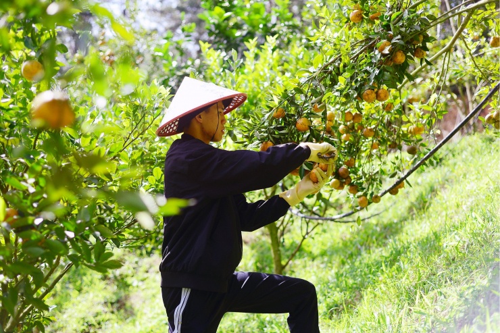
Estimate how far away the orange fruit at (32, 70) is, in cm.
169.0
